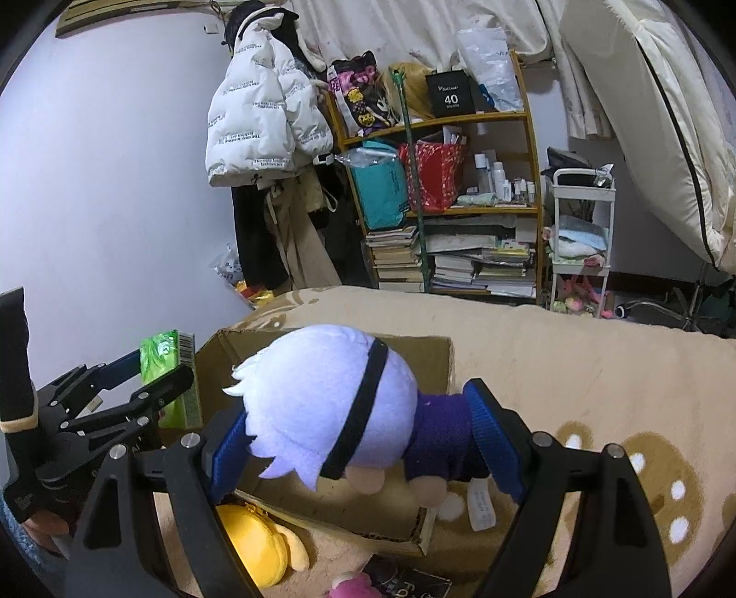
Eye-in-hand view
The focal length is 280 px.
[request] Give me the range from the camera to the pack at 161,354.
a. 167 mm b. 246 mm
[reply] a
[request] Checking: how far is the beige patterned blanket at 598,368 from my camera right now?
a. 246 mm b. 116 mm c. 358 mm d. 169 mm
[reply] a
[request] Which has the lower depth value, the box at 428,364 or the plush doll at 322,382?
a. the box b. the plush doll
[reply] b
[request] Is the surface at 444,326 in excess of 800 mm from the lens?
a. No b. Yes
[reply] a
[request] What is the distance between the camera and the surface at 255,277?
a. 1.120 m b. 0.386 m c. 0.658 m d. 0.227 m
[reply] a
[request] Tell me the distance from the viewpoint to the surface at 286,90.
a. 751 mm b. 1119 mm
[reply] a
